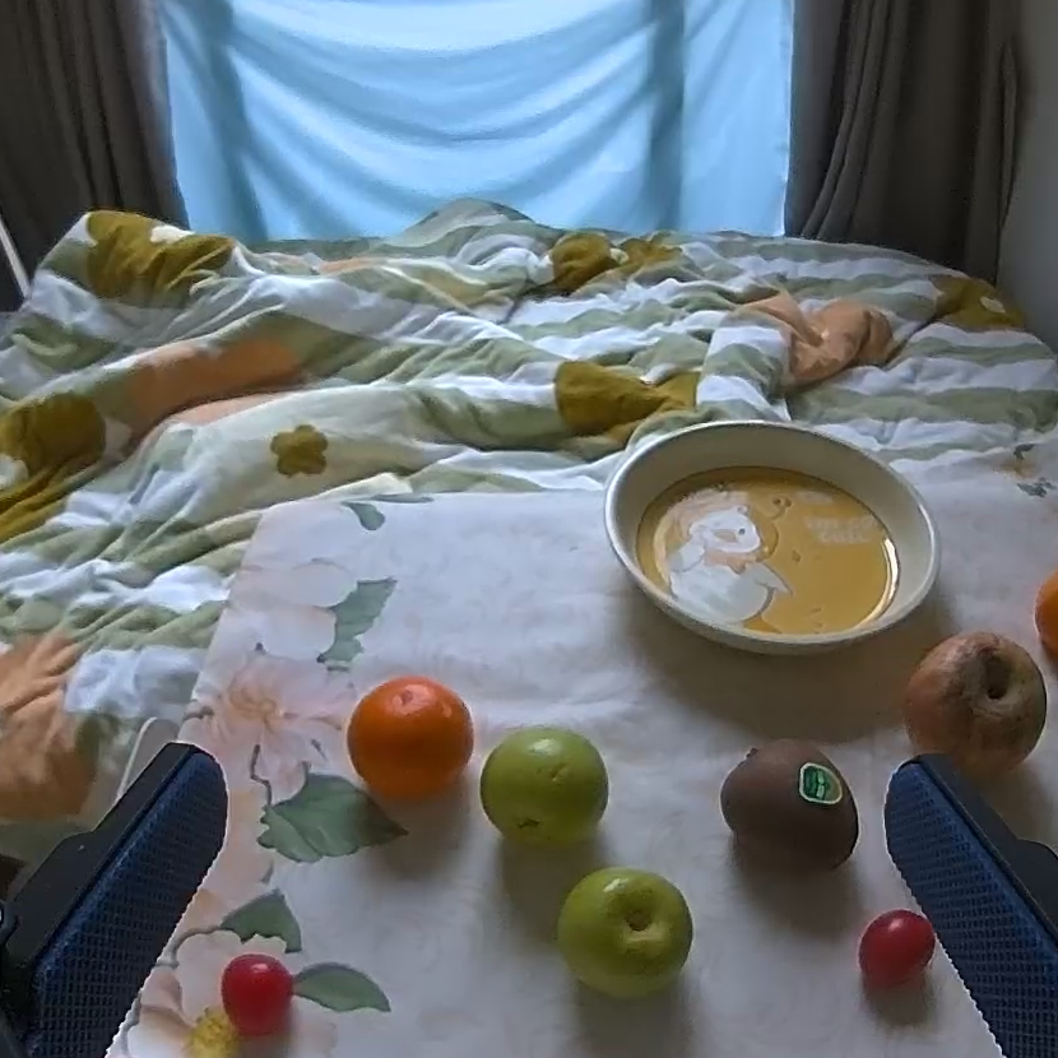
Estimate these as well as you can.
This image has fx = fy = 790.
If a tool sweeps the green apple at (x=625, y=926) leftward in the camera image, does the green apple get closer to the kiwi? -> no
A vertical line starts at the photo's centre and slides sideways. To cross the kiwi before reaching a side edge, which way should it slide, left or right? -> right
In top-left-origin pixel coordinates, would checking whether the y of the green apple is below the y of the orange at (x=412, y=729) numerically return true? -> no
If the photo were rotated 180 degrees, would the green apple be to the left or right of the orange at (x=412, y=729)? -> left
